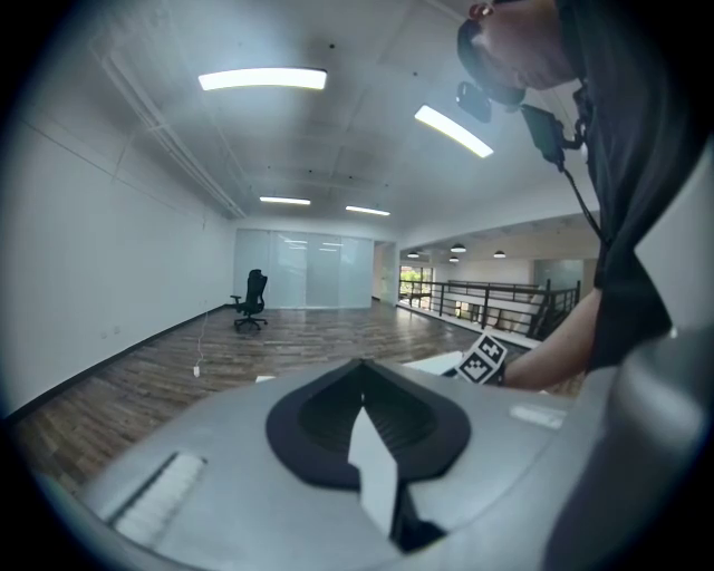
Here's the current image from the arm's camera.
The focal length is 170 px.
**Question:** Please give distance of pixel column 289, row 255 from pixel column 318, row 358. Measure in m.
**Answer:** 3.271 meters.

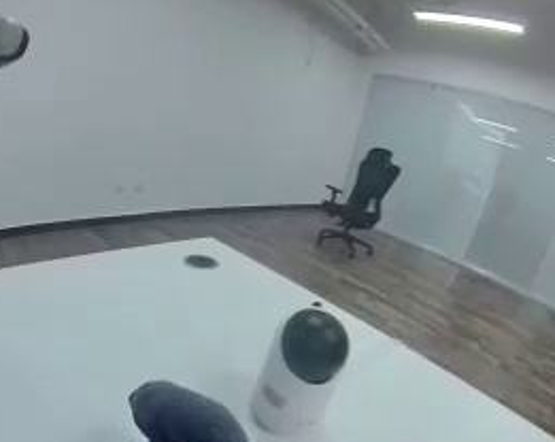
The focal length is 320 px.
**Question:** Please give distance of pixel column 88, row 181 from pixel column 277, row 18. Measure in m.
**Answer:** 2.572 meters.

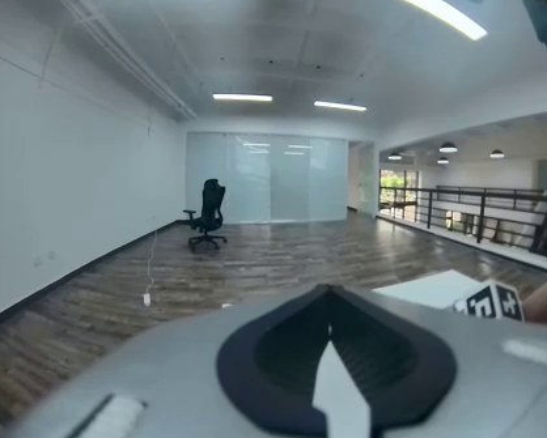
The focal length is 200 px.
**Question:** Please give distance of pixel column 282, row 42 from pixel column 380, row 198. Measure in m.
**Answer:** 4.285 meters.

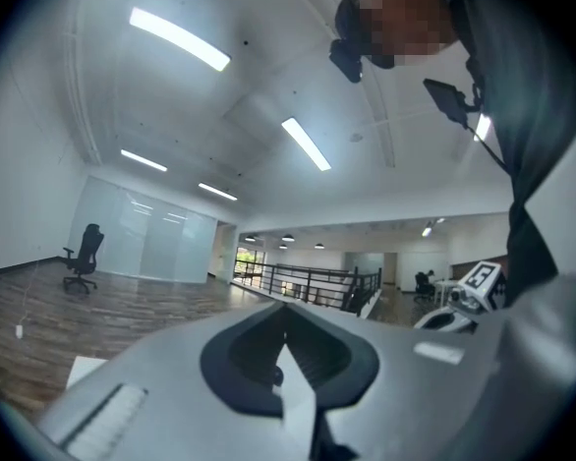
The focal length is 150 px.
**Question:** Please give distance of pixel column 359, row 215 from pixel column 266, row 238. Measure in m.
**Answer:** 3.707 meters.

